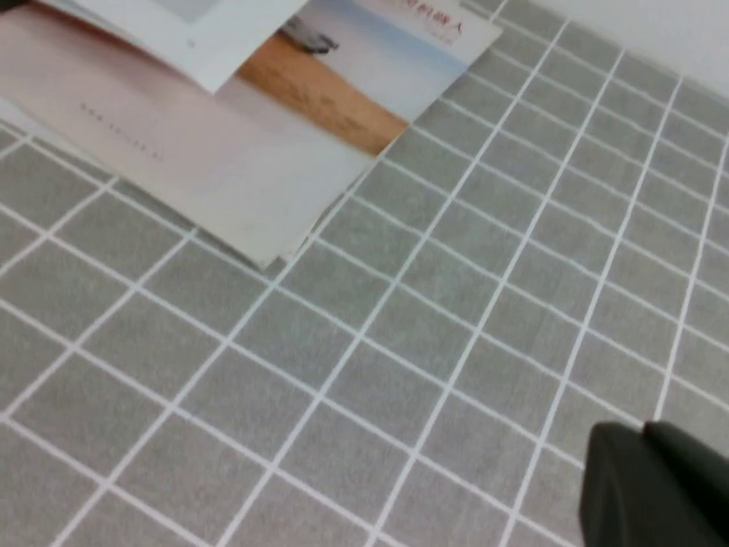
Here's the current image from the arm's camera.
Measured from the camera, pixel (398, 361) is thirty-three centimetres away.
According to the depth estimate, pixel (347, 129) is forty-one centimetres from the camera.
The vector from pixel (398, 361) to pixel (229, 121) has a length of seventeen centimetres.
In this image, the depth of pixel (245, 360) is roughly thirty-one centimetres.
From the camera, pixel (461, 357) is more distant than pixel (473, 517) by five centimetres.
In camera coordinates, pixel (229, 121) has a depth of thirty-nine centimetres.
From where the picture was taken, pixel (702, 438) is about thirty-five centimetres away.
